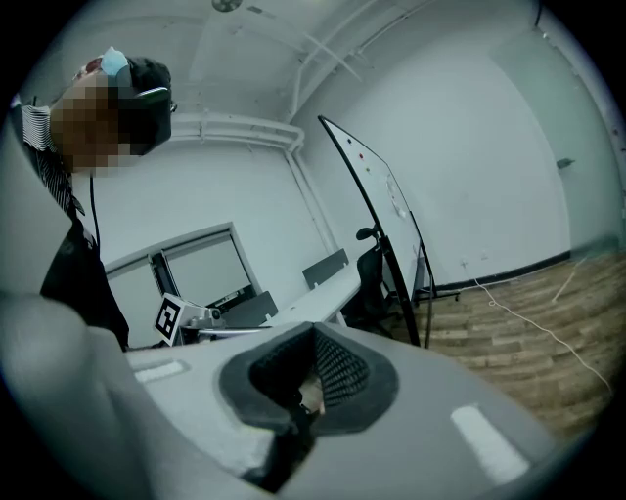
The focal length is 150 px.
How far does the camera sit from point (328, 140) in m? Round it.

2.0 meters

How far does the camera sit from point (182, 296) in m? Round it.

1.1 meters

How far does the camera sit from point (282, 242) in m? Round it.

1.7 meters

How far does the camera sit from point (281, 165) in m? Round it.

2.0 meters

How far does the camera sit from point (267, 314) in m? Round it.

1.3 meters

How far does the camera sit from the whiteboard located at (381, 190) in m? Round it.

0.7 meters

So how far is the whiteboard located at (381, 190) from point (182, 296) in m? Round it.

1.8 meters

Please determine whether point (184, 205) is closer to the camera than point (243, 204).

Yes

